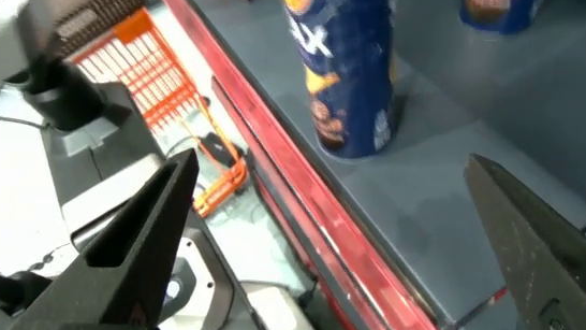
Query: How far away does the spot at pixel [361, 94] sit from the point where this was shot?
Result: ~23.4 centimeters.
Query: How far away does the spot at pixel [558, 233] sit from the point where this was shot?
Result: ~7.6 centimeters.
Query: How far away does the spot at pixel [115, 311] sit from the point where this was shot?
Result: ~6.9 centimeters.
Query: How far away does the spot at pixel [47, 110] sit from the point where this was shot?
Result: ~49.1 centimeters.
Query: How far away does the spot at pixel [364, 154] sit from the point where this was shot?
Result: ~27.9 centimeters.
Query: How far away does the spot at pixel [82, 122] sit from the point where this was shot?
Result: ~51.8 centimeters.
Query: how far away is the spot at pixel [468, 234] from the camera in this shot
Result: ~23.3 centimeters.
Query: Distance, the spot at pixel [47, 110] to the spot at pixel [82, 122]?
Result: ~4.3 centimeters.
